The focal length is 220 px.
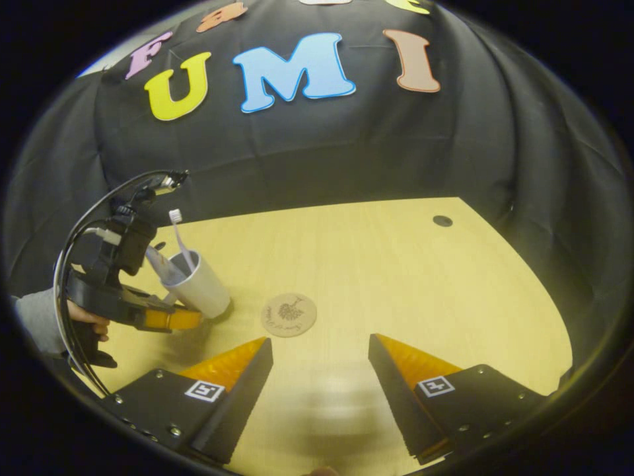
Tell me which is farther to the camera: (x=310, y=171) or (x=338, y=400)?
(x=310, y=171)

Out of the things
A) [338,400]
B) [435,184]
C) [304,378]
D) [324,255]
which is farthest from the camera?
[435,184]

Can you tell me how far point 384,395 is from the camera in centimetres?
17.8

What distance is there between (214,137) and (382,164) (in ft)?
1.85

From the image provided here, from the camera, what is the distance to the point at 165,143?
22.61 inches

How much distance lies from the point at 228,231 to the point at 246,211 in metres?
0.19

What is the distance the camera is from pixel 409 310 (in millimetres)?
288

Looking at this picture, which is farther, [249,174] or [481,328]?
[249,174]

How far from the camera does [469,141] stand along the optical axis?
48.5 cm

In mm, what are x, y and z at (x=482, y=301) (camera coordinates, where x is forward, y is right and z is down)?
(261, 281, 120)

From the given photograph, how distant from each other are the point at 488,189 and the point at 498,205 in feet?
0.25

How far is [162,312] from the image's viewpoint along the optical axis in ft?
0.61

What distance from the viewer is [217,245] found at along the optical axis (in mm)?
519

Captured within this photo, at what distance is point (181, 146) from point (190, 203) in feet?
0.88

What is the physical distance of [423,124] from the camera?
1.636ft

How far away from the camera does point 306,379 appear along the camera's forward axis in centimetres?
21.5

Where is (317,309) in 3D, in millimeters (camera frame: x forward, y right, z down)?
(318, 0, 127)

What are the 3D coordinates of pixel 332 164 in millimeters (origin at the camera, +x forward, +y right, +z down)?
(615, 47, -254)

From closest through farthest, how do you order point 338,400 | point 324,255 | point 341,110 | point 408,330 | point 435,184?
point 338,400 → point 408,330 → point 324,255 → point 341,110 → point 435,184

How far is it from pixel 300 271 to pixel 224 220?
1.285ft

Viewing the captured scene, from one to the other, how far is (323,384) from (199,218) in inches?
31.48

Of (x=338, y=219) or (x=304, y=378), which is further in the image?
(x=338, y=219)

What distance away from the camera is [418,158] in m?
0.57
